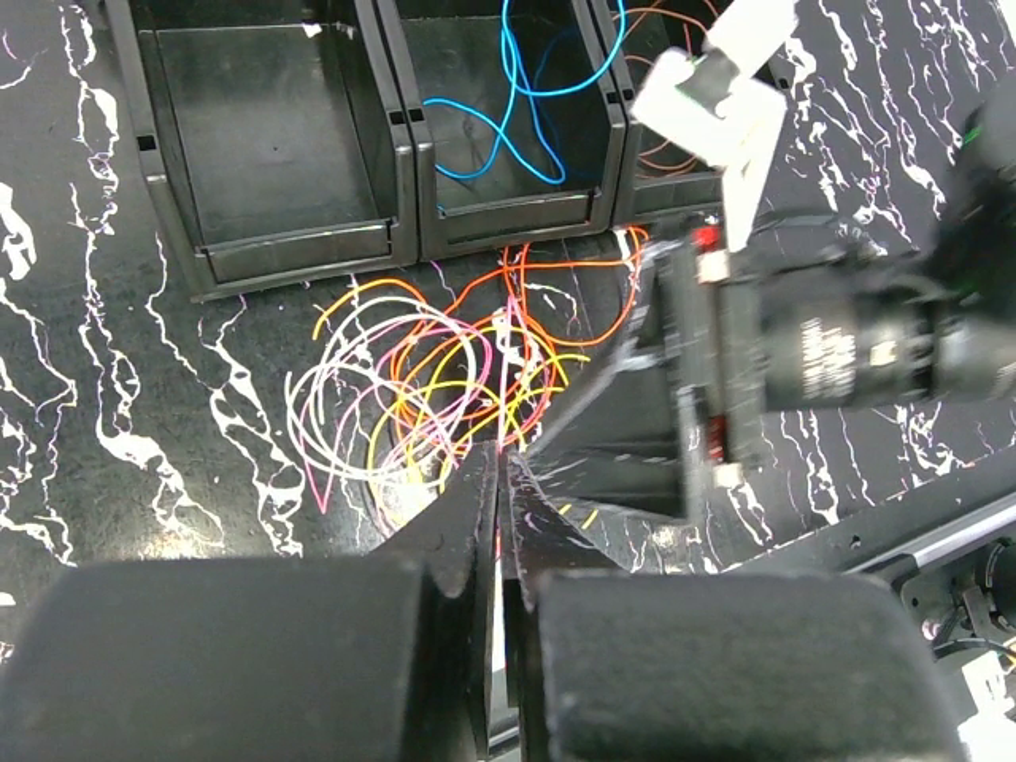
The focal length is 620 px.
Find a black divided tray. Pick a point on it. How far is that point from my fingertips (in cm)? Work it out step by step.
Where the fingertips would meet: at (502, 467), depth ≈ 14.9 cm
Black divided tray: at (270, 118), depth ≈ 36.0 cm
Ahead = object depth - fingertip depth = 36.0 - 14.9 = 21.1 cm
Right of the fingertips ≈ -13.9 cm
Down from the fingertips ≈ -17.7 cm
Straight-line distance = sqrt(ahead^2 + right^2 + down^2) = sqrt(21.1^2 + (-13.9)^2 + (-17.7)^2) = 30.8 cm
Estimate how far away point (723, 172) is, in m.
0.211
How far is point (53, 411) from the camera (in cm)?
30.7
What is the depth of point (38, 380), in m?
0.307
